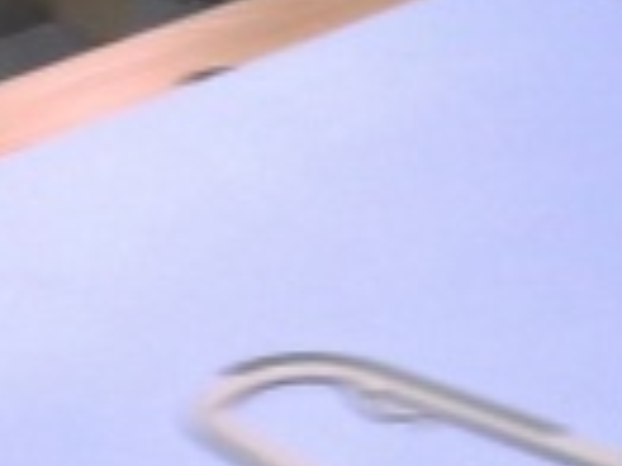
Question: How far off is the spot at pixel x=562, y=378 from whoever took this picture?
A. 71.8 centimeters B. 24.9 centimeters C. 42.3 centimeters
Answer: C

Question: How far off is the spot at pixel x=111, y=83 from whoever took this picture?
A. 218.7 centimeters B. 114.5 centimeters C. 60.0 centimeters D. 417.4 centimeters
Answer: C

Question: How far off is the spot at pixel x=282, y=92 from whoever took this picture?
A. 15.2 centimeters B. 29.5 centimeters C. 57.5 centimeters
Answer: C

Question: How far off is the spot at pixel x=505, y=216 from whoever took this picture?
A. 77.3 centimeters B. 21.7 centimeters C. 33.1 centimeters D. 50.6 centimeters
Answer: D

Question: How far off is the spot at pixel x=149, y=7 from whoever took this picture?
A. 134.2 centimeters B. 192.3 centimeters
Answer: B

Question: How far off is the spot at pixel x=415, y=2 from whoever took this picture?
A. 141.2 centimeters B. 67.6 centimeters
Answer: B

